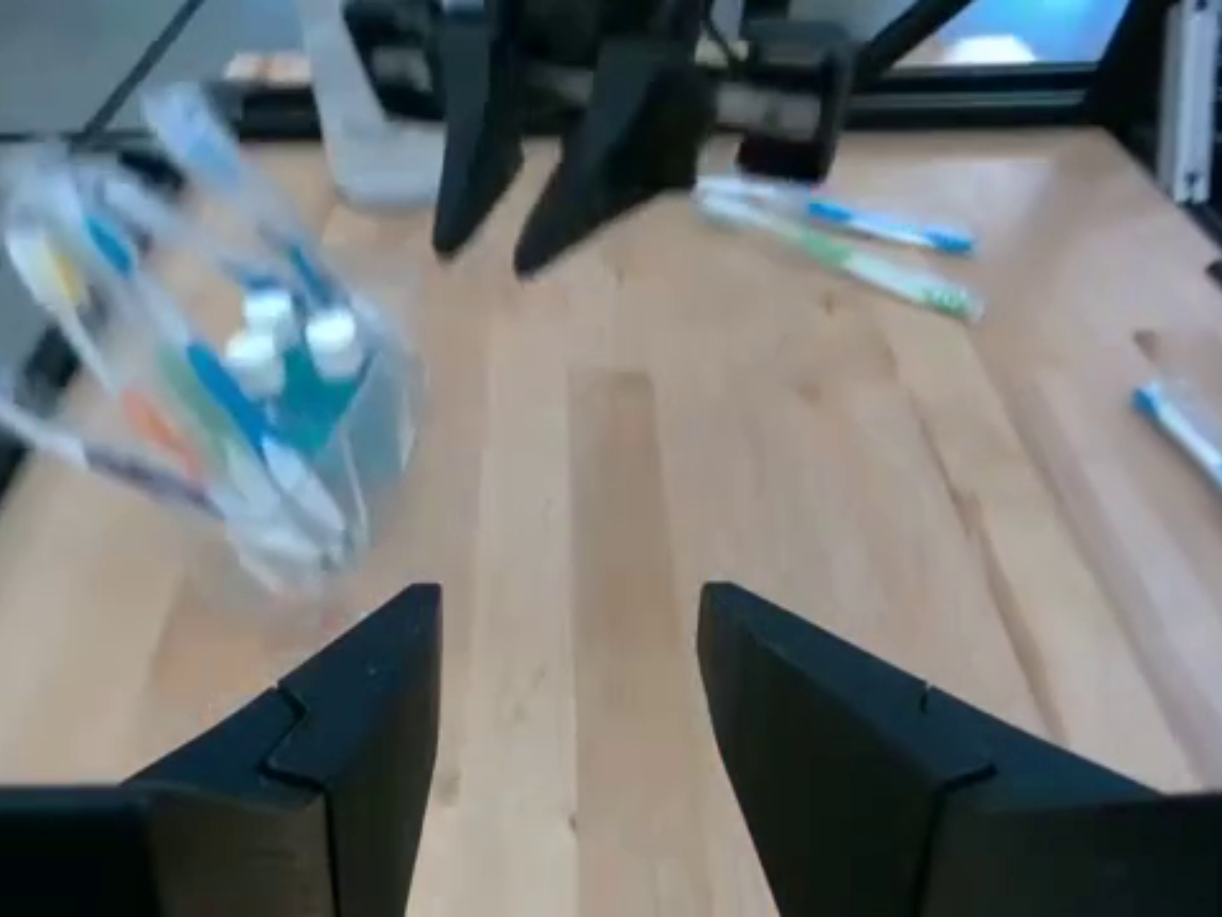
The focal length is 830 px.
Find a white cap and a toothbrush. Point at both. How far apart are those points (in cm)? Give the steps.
White cap: pixel (334, 327), depth ≈ 36.6 cm
Toothbrush: pixel (910, 284), depth ≈ 51.3 cm
Difference in the image plane ≈ 33.6 cm
Depth difference = 51.3 - 36.6 = 14.7 cm
Straight-line distance = √(difference in the image plane² + depth difference²) = √(33.6² + 14.7²) = 36.7 cm
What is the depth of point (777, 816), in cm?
8.3
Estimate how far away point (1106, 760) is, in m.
0.317
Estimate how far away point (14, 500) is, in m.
0.435
